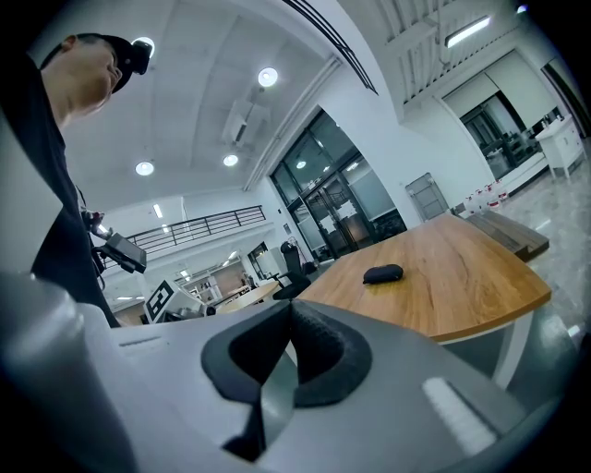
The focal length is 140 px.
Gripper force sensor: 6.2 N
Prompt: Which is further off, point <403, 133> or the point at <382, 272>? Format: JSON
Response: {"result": "point <403, 133>"}

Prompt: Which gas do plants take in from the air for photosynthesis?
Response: Carbon dioxide

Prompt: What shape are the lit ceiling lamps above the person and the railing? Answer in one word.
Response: Round

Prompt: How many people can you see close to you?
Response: I can see one person close to me.

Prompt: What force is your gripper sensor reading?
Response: 6.2 N

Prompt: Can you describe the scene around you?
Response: I'm in a bright, white-walled indoor space with a high ceiling, round lights and a railing along an upper level. A wooden table with a small black object on it stands in front of my gripper. A person wearing a dark cap is at the left.

